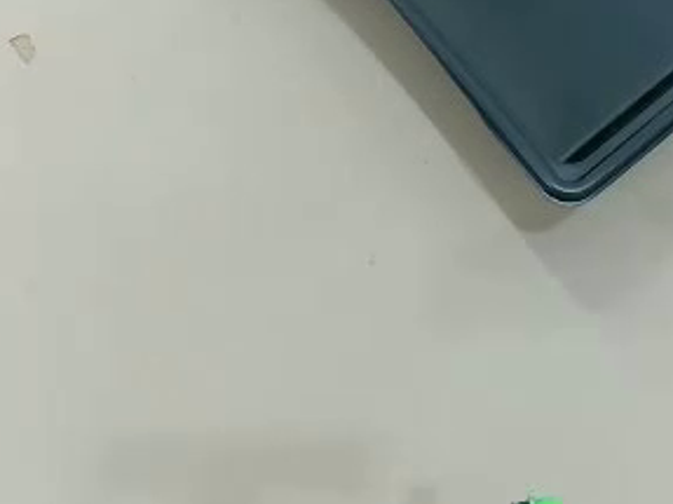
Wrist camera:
* **the point at x=327, y=179 depth estimate:** 10.2 inches
* **the point at x=599, y=167-the point at x=15, y=52 closer to camera:** The point at x=599, y=167
* **lens-to-point at x=348, y=399 distance:** 9.7 inches
* **the point at x=561, y=19 range from camera:** 10.5 inches
* **depth to the point at x=517, y=387:** 9.7 inches
